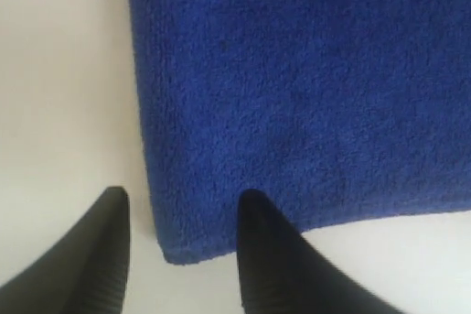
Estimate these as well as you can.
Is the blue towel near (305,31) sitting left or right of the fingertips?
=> Right
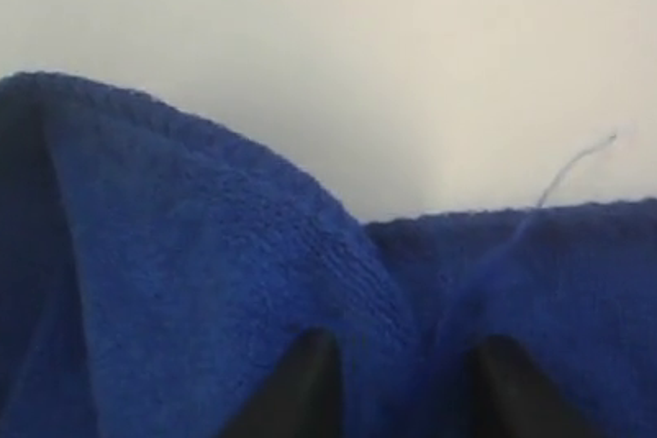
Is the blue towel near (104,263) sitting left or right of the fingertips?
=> Left
